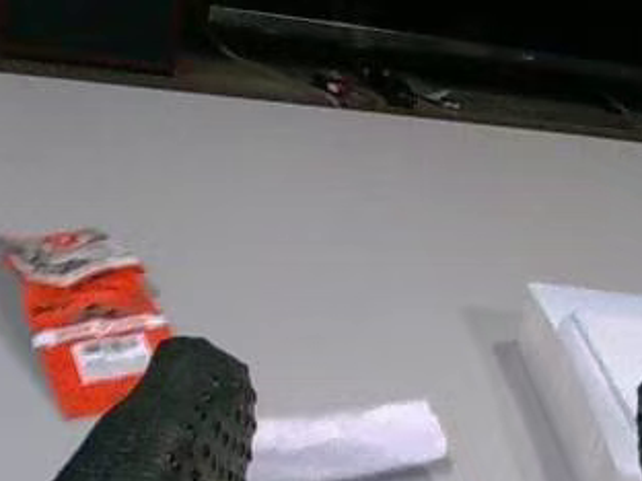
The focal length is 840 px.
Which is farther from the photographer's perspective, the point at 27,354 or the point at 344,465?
the point at 27,354

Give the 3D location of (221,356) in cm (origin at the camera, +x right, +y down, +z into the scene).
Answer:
(-1.1, 1.3, 9.6)

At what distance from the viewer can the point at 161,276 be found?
1.323 ft

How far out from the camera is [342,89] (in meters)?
1.197

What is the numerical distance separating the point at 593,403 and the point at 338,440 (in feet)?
0.310

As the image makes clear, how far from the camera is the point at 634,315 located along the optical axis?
1.178ft

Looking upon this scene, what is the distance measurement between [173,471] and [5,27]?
1.093 m

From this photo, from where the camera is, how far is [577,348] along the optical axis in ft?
1.062

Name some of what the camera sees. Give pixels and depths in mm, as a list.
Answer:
- white roll (346, 440): 272 mm

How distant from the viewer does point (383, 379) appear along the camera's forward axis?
13.61 inches

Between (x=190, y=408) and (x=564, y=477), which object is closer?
(x=190, y=408)

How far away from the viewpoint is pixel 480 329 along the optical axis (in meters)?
0.398

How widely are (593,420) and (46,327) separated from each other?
0.208m

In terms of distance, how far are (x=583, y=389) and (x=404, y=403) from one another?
68 millimetres

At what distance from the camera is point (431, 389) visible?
34.2cm

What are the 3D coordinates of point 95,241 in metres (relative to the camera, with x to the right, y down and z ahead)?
(-0.107, 0.001, 0.408)

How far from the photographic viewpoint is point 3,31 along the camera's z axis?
1066mm
